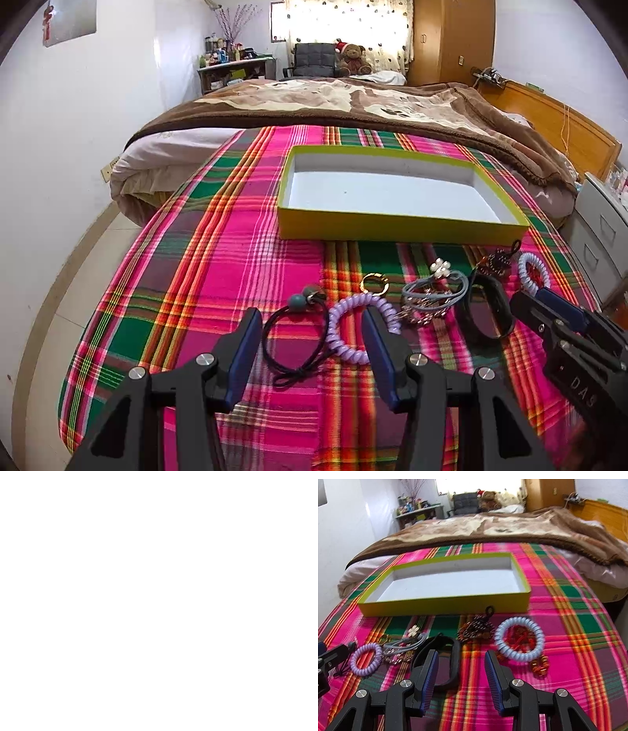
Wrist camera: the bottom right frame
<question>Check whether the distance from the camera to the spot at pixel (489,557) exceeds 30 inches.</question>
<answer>no</answer>
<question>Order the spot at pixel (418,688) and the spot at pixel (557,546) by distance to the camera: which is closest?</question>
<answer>The spot at pixel (418,688) is closest.</answer>
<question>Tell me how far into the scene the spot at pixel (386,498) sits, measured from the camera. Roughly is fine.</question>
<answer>Around 67 inches.</answer>
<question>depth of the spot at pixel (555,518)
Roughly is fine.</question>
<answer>Close to 48 inches.</answer>
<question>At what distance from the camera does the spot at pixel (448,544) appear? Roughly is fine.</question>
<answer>24 inches or so.</answer>
